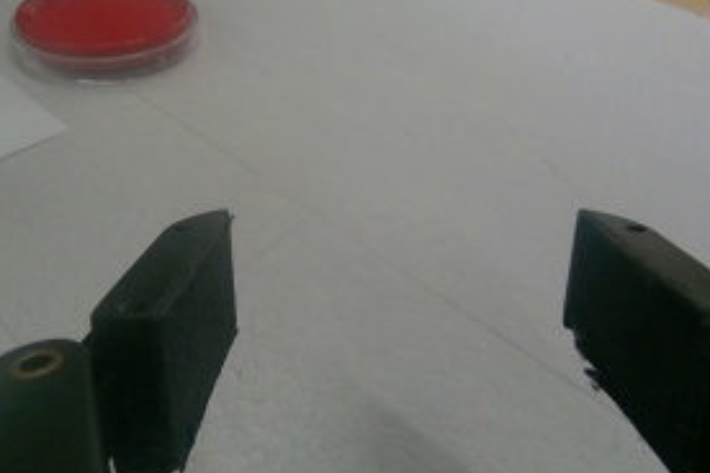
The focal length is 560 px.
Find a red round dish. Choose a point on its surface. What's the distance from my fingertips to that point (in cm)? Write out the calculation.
Where the fingertips would meet: pixel (395, 250), depth: about 11.2 cm
Red round dish: pixel (101, 24), depth: about 24.6 cm
Ahead = object depth - fingertip depth = 24.6 - 11.2 = 13.4 cm
Right of the fingertips: about -11.9 cm
Down from the fingertips: about -9.2 cm
Total distance = sqrt(ahead^2 + right^2 + down^2) = sqrt(13.4^2 + (-11.9)^2 + (-9.2)^2) = 20.1 cm
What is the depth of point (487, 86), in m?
0.258
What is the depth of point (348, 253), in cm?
17.7
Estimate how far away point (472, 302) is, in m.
0.167
